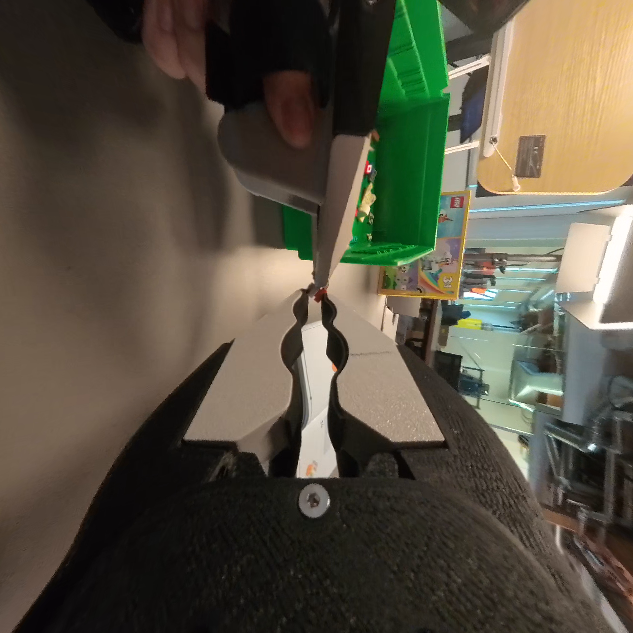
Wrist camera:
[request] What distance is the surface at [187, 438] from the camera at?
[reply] approx. 65 millimetres
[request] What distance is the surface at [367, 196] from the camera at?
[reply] approx. 396 millimetres
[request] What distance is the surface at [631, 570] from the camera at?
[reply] approx. 2912 millimetres
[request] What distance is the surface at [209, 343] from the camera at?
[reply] approx. 181 millimetres
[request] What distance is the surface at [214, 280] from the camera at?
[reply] approx. 179 millimetres
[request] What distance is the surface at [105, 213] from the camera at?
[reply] approx. 121 millimetres
